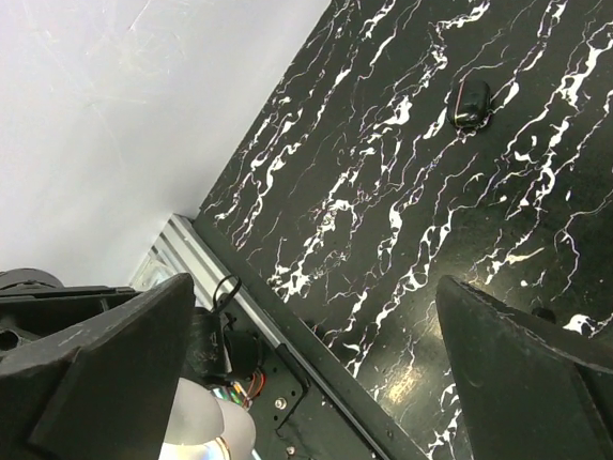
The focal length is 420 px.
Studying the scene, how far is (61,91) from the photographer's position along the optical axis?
0.55 meters

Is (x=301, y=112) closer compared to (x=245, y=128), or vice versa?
(x=301, y=112)

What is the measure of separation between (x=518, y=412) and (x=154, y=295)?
3.82 inches

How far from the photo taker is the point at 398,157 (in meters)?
0.52

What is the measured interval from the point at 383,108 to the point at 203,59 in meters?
0.29

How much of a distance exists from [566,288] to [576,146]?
142mm

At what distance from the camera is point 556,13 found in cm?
44.5

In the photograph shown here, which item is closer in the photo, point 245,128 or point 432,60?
point 432,60

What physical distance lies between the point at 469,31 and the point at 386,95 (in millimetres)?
123

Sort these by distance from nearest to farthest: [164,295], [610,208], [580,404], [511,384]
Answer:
[580,404], [511,384], [164,295], [610,208]

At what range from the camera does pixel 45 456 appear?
0.07 metres

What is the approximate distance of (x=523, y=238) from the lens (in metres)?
0.41

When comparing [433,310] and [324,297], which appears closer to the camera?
[433,310]

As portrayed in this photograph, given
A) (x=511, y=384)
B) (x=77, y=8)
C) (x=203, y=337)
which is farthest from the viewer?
(x=77, y=8)

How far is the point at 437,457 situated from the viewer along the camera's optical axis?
0.41 m

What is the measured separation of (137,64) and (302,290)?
0.39m

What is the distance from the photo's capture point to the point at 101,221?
0.69m

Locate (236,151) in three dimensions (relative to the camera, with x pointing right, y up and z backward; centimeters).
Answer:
(-11.5, 13.1, -70.1)

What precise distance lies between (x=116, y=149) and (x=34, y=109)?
0.380 feet

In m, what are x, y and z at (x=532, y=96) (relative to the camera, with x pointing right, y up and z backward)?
(0.243, 0.143, -0.439)

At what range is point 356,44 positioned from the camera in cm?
60.4

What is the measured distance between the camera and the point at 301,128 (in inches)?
24.72

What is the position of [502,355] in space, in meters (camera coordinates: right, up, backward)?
(0.045, -0.029, -0.094)
